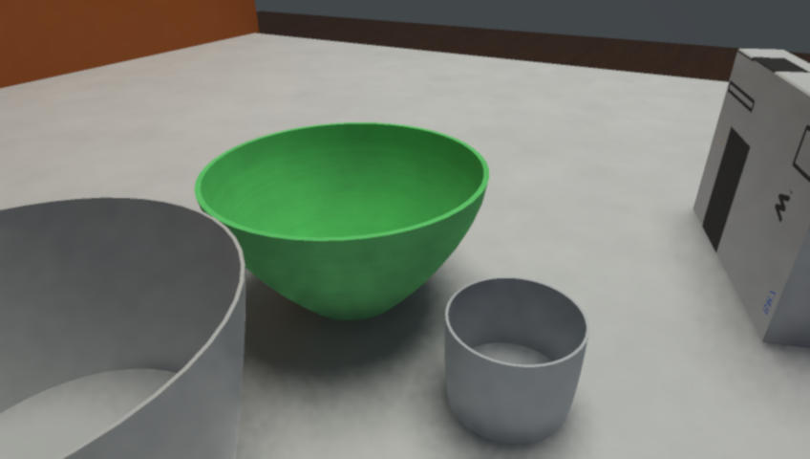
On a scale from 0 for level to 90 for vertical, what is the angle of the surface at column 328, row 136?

80 degrees

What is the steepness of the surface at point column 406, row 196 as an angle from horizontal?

59 degrees

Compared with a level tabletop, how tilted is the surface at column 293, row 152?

71 degrees

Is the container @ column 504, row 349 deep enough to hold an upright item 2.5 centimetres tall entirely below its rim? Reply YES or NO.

YES

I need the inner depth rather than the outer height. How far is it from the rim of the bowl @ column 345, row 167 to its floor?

6.9 centimetres

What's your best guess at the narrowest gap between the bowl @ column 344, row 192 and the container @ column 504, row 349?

1.7 centimetres

